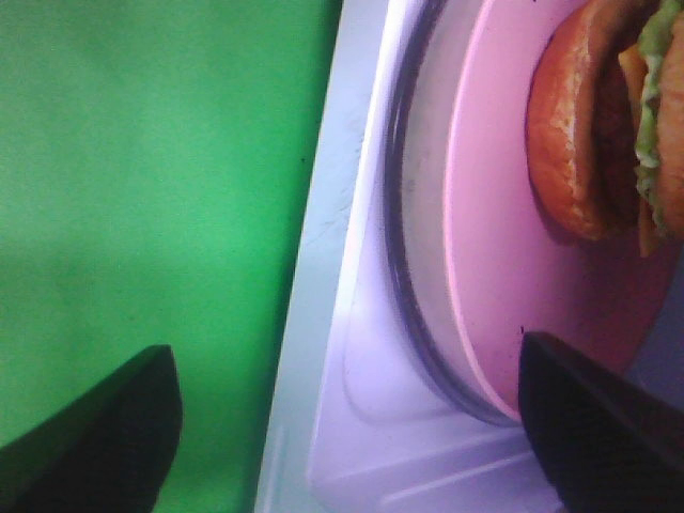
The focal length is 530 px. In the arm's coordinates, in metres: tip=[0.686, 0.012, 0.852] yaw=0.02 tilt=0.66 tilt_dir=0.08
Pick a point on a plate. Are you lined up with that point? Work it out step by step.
Plate: at (502, 245)
Where the gripper would land if it went straight down: (170, 252)
Gap right in the image ≈ 0.123 m
Gap up in the image ≈ -0.007 m
Image right, in the arm's axes = (cos(yaw), sin(yaw)) = (cos(0.02), sin(0.02)) = (1.000, 0.020)
Image up, in the arm's axes = (-sin(yaw), cos(yaw)) = (-0.020, 1.000)
Move = gap right × image right + gap up × image up = 0.123 × (1.000, 0.020) + (-0.007) × (-0.020, 1.000) = (0.123, -0.005) m
Goal = tip + move = (0.686, 0.012) + (0.123, -0.005) = (0.809, 0.007) m
Length of the move = √(0.123² + (-0.005)²) = 0.123 m
Lined up (within 0.02 m)? 0.123 ≥ 0.02, so no
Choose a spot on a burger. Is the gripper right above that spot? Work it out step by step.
Burger: at (599, 127)
Where the gripper would land if it went straight down: (170, 252)
Gap right in the image ≈ 0.150 m
Gap up in the image ≈ 0.042 m
Image right, in the arm's axes = (cos(yaw), sin(yaw)) = (cos(0.02), sin(0.02)) = (1.000, 0.020)
Image up, in the arm's axes = (-sin(yaw), cos(yaw)) = (-0.020, 1.000)
Move = gap right × image right + gap up × image up = 0.150 × (1.000, 0.020) + 0.042 × (-0.020, 1.000) = (0.149, 0.045) m
Goal = tip + move = (0.686, 0.012) + (0.149, 0.045) = (0.835, 0.057) m
Length of the move = √(0.149² + 0.045²) = 0.156 m
Lined up (within 0.02 m)? 0.156 ≥ 0.02, so no
